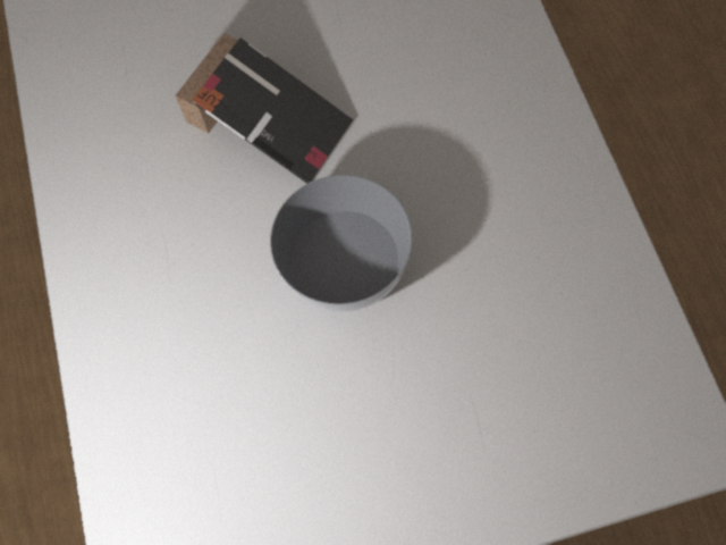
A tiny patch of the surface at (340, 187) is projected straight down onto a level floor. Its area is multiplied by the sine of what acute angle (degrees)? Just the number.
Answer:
10
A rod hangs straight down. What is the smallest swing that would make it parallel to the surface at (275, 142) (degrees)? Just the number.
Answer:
68
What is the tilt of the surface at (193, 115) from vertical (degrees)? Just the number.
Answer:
0
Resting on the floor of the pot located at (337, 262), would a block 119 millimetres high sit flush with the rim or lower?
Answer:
no
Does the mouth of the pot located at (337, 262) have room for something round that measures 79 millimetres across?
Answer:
yes
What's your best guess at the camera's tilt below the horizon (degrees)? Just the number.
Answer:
68
